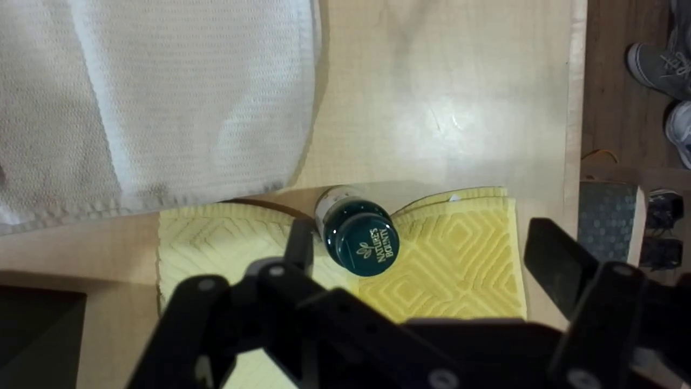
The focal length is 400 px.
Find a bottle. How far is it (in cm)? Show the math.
Pixel: (356, 228)
Edge pixels: (334, 260), (376, 203)
Size in the image = √((376 - 334)² + (260 - 203)²) = 71 px
True size ≈ 4.7 cm
Distance = focal length × true size / size in the image = 400 × 4.7 / 71 = 26.5 cm
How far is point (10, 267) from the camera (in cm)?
31.1
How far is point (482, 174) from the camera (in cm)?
37.1
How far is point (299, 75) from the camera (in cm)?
30.7
